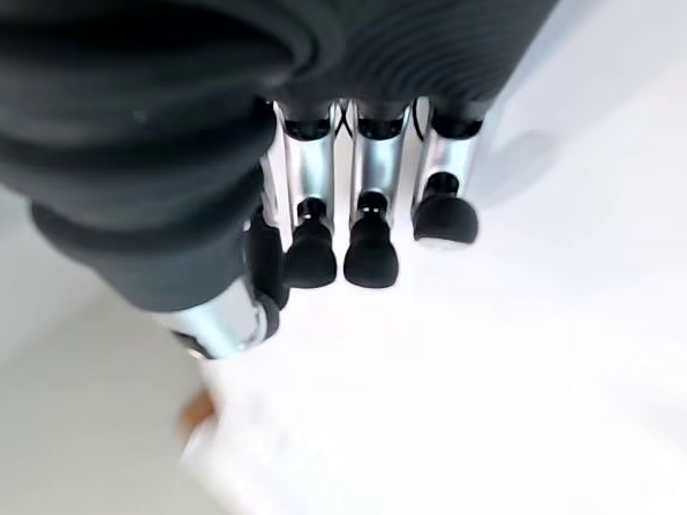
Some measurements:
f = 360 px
The camera sees the spot at pixel (487, 15) at a depth of 7 centimeters.
The spot at pixel (649, 48) is at a depth of 11 centimeters.
Looking at the spot at pixel (408, 21) and the spot at pixel (183, 335), what sits nearer the lens is the spot at pixel (408, 21).
In terms of distance to the camera, between the spot at pixel (295, 275) and the spot at pixel (375, 77) the larger belongs to the spot at pixel (295, 275).
In camera coordinates, the spot at pixel (522, 121) has a depth of 13 centimeters.
